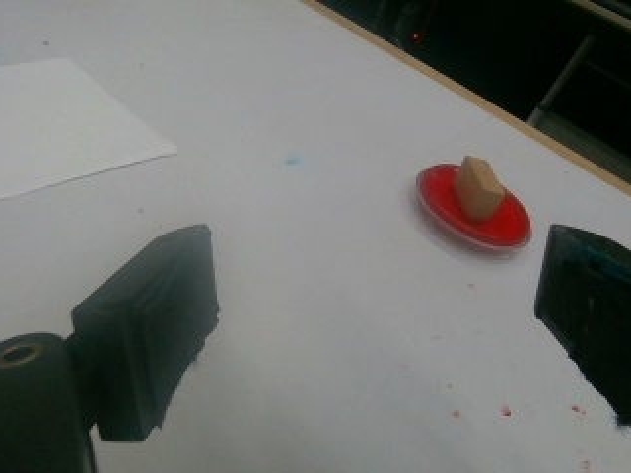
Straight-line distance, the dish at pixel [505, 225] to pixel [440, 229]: 0.04 metres.
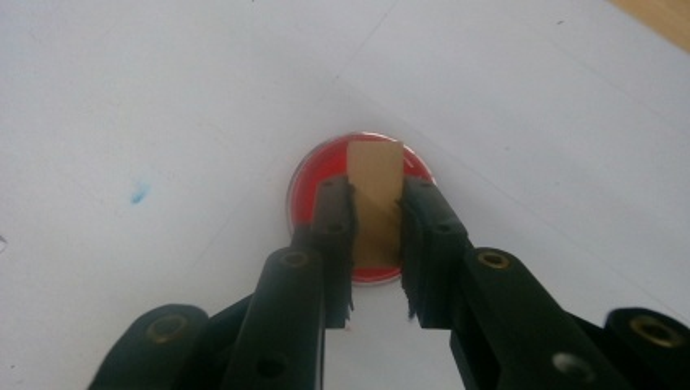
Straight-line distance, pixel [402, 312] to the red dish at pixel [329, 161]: 0.09 metres.
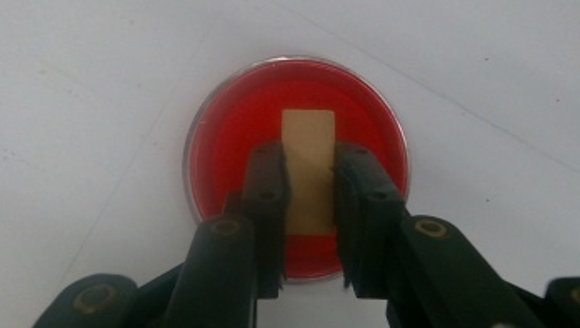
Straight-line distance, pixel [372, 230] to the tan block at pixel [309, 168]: 0.03 metres.
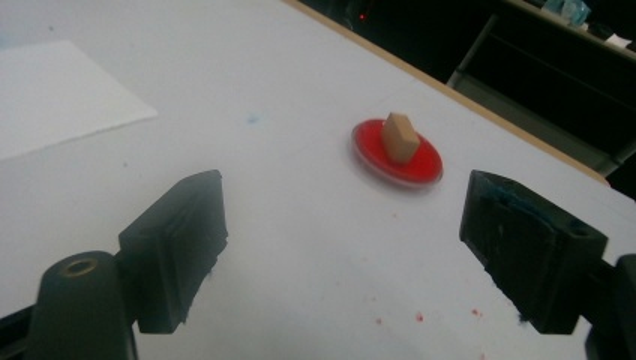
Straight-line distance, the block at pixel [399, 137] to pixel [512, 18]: 1.00 metres.
